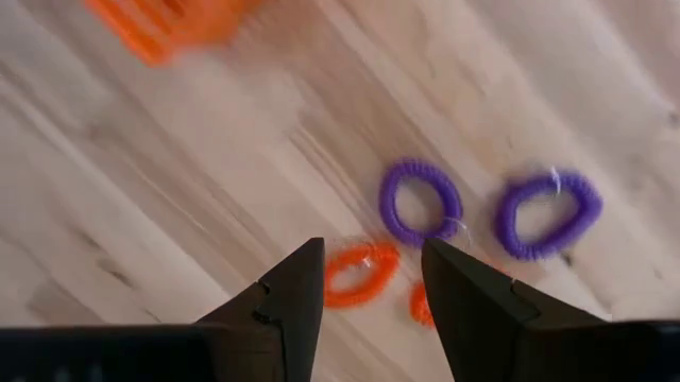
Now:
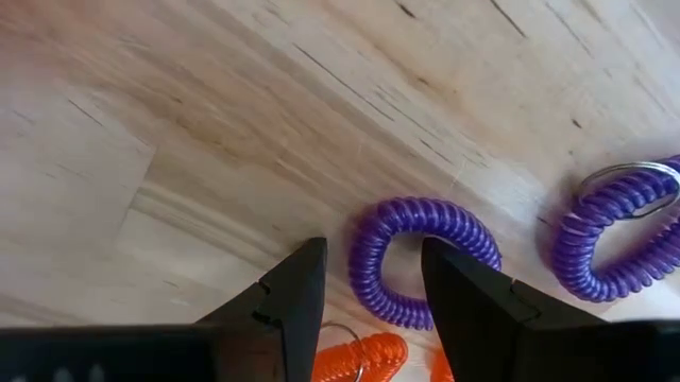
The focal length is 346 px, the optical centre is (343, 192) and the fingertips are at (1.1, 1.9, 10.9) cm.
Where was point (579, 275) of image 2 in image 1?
[509, 238]
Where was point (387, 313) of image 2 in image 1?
[397, 232]
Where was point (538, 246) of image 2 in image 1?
[487, 215]
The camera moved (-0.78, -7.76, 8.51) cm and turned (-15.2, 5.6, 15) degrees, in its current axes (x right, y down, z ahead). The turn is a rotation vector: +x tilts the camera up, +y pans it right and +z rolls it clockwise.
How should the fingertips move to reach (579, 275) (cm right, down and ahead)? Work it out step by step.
Match in image 1: (509, 238)
Lens distortion: small
With the camera's turn undone = (509, 238) rotated by (15.2, -5.6, -15) degrees = (466, 107)
Shift in y = 107 - 275 = -168 px
Pixels from centre = 107 - 192 = -85 px
Depth = (focal length * move down - pixels from centre * move ahead) / shift = (346 * (-7.76) - (-85) * 8.51) / (-168) = (-2684.96 - (-723.35)) / (-168) = -1961.61 / (-168) = 11.7 cm
Right of the camera = (x - centre x) * depth / focal length = (579 - 343) * 11.7 / 346 = 8.0 cm
Down from the camera = (y - centre y) * depth / focal length = (275 - 192) * 11.7 / 346 = 2.8 cm
Offset = (right, down, depth) - fingertips = (8.0, 2.8, 11.7) - (1.1, 1.9, 10.9) = (6.9, 0.9, 0.8) cm
Between the fingers? no
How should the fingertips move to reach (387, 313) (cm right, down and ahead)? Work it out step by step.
Match in image 1: (397, 232)
Lens distortion: small
With the camera's turn undone = (397, 232) rotated by (15.2, -5.6, -15) degrees = (360, 130)
Shift in y = 130 - 313 = -183 px
Pixels from centre = 130 - 192 = -62 px
Depth = (focal length * move down - pixels from centre * move ahead) / shift = (346 * (-7.76) - (-62) * 8.51) / (-183) = (-2684.96 - (-527.62)) / (-183) = -2157.34 / (-183) = 11.8 cm
Right of the camera = (x - centre x) * depth / focal length = (387 - 343) * 11.8 / 346 = 1.5 cm
Down from the camera = (y - centre y) * depth / focal length = (313 - 192) * 11.8 / 346 = 4.1 cm
Offset = (right, down, depth) - fingertips = (1.5, 4.1, 11.8) - (1.1, 1.9, 10.9) = (0.4, 2.2, 0.9) cm
Between the fingers? no
